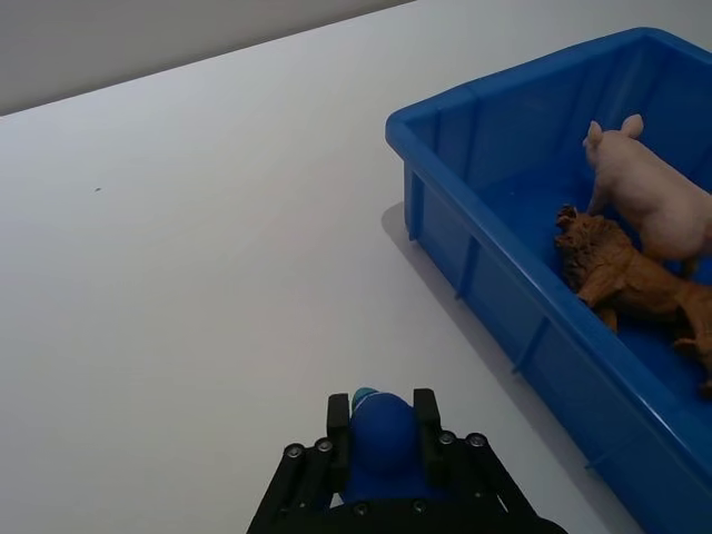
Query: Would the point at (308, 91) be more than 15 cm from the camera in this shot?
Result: Yes
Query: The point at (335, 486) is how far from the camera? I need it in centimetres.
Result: Roughly 14.4 cm
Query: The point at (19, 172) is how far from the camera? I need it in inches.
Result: Roughly 11.2 in
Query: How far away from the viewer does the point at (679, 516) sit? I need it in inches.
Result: Roughly 5.3 in
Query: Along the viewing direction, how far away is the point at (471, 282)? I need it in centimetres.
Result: Roughly 19.6 cm
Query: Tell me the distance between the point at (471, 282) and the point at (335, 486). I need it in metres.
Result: Roughly 0.101 m
